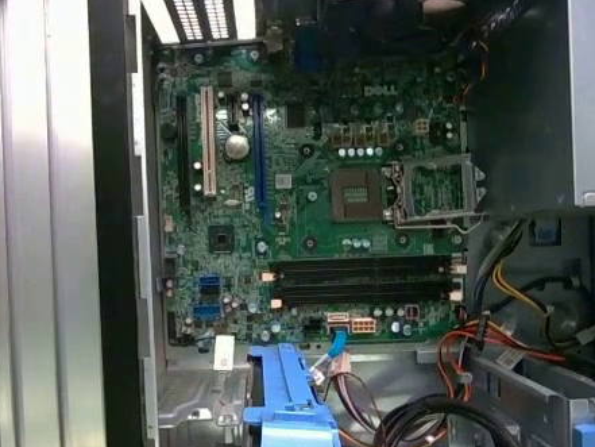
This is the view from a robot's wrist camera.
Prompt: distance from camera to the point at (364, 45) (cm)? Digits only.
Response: 37.1

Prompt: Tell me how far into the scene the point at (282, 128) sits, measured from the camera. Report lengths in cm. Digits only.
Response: 43.8

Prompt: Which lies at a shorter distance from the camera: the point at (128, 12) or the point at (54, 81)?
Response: point at (128, 12)

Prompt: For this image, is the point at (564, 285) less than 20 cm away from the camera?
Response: nope

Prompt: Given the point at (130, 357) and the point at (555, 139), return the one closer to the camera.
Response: point at (130, 357)

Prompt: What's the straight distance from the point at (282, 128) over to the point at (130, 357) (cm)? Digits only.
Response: 23.4

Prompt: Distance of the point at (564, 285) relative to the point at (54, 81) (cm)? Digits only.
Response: 46.0

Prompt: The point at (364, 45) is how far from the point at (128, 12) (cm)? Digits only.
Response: 16.0

